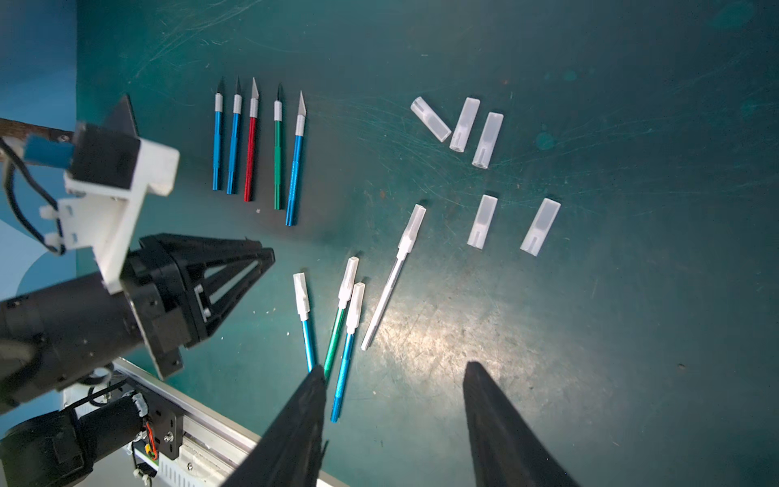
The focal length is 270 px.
The horizontal offset in the image from the tool tip to the translucent whitish plastic cap at (480, 229) is 7.2 cm right.
For the fingertips to be even with the translucent whitish plastic cap at (480, 229), the arm must advance 13.7 cm.
